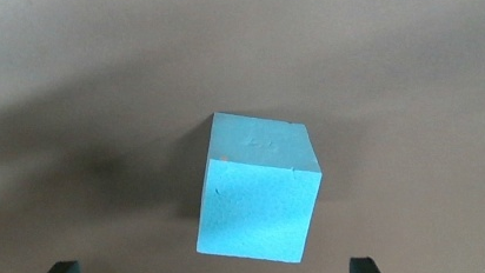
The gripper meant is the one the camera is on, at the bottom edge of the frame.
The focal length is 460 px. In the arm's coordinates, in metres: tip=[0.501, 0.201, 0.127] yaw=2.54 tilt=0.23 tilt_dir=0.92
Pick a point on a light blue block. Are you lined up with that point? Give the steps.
Light blue block: pixel (263, 174)
Spot straight below the gripper: (225, 161)
Error right in the image: about 0.019 m
Error up in the image: about -0.006 m
Image right, in the arm's axes = (cos(yaw), sin(yaw)) = (cos(2.54), sin(2.54)) = (-0.824, 0.566)
Image up, in the arm's axes = (-sin(yaw), cos(yaw)) = (-0.566, -0.824)
Move = error right * image right + error up * image up = 0.019 * (-0.824, 0.566) + (-0.006) * (-0.566, -0.824) = (-0.012, 0.016) m
New position = tip + move = (0.501, 0.201) + (-0.012, 0.016) = (0.489, 0.217) m
Length of the move = sqrt((-0.012)^2 + 0.016^2) = 0.02000 m
Lined up (within 0.02 m)? 0.02000 >= 0.02, so no
